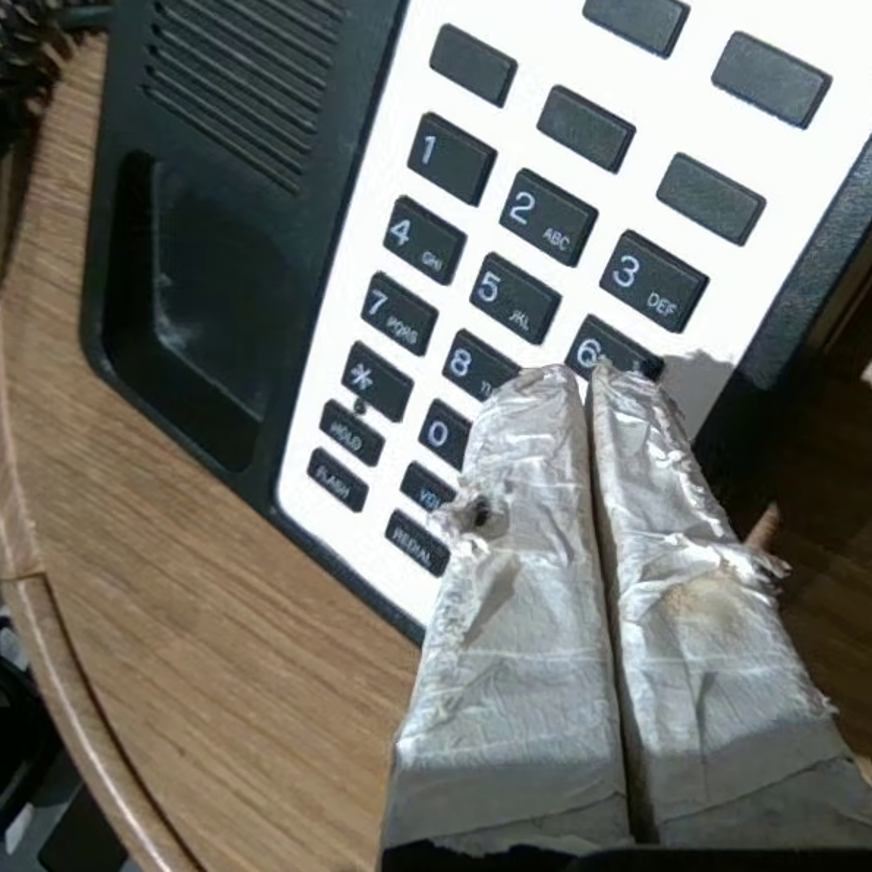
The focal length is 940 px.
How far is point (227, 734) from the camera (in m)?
0.277
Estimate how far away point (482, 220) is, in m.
0.153
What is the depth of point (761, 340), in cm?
13.5
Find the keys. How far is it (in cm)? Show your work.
Position in the image: (518, 298)
Endpoints: (478, 276), (550, 322)
Size in pixels = √((550 − 478)² + (322 − 276)²) = 85 px
True size ≈ 1.5 cm
Distance from the camera = focal length × true size ÷ size in pixels = 940 × 1.5 ÷ 85 = 16.6 cm
